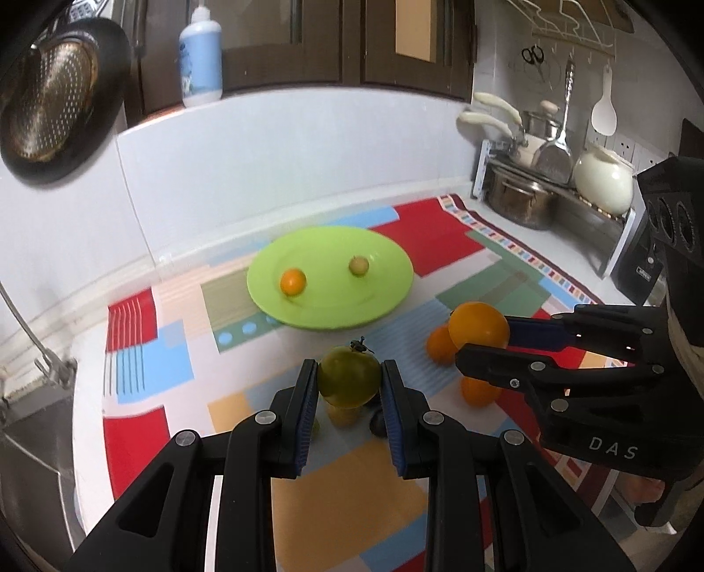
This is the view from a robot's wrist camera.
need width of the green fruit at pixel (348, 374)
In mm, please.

27 millimetres

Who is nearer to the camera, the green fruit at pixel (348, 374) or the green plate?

The green fruit

